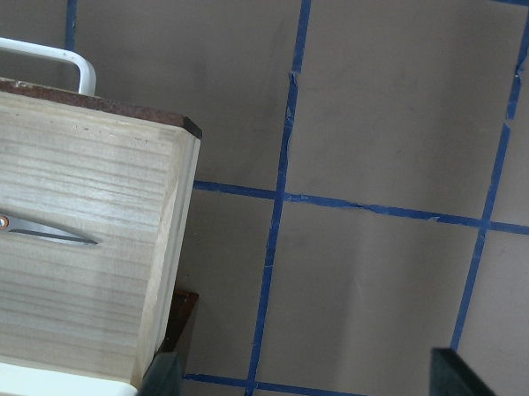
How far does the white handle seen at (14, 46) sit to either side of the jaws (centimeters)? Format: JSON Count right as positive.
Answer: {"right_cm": -20.6}
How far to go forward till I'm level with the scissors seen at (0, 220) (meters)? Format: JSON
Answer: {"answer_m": 0.192}
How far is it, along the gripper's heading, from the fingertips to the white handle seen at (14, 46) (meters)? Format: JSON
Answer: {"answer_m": 0.165}
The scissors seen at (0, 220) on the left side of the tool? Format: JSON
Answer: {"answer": true}
